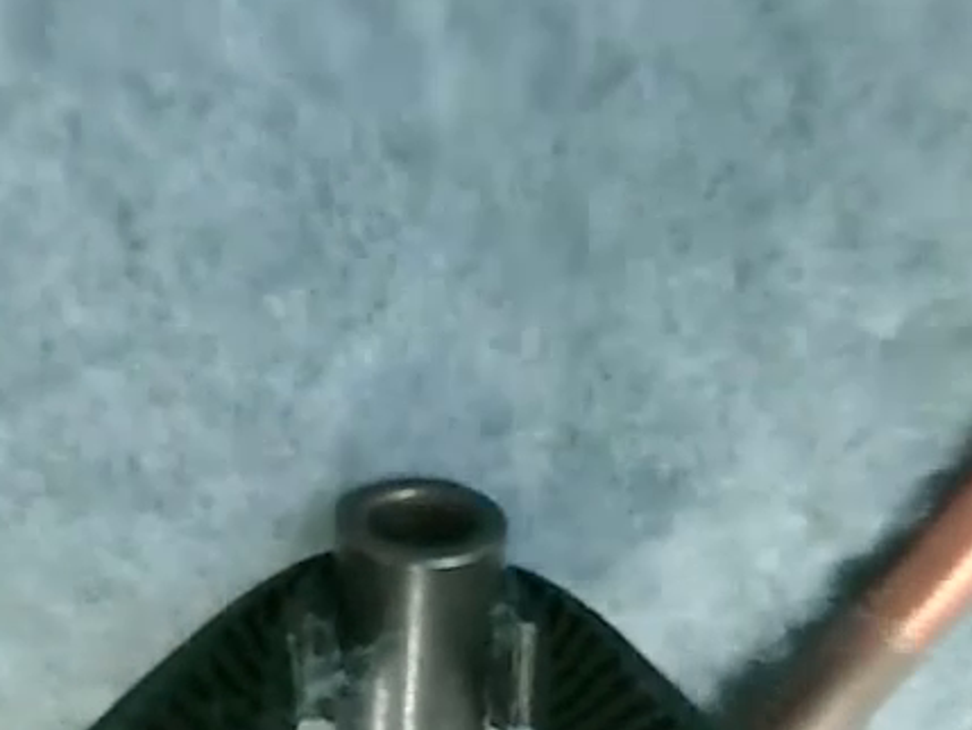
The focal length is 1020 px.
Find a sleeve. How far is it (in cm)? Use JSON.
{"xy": [418, 674], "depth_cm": 10.6}
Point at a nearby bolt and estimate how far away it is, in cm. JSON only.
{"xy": [932, 581], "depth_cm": 11.1}
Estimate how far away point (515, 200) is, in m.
0.100
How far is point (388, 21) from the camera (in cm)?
9.3
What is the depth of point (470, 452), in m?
0.112
